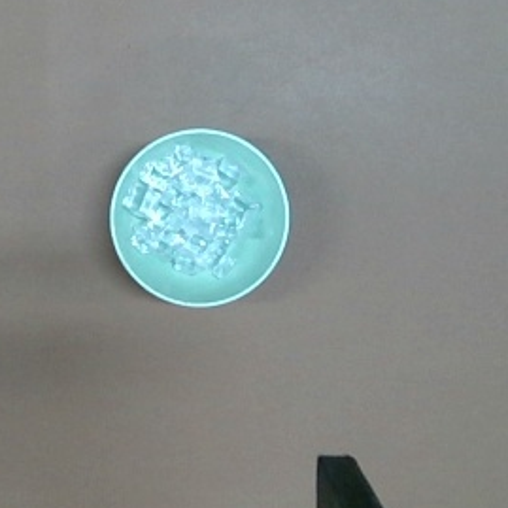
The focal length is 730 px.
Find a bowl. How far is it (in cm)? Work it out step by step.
Location: (201, 220)
Opposite edges: (110, 218), (289, 218)
Apparent span = 289 - 110 = 179 px
Physical span ≈ 13.6 cm
Distance from the camera = focal length · physical span / apparent span = 730 · 13.6 / 179 = 55.5 cm
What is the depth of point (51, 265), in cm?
60.8
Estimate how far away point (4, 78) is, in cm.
59.6
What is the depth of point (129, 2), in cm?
58.8
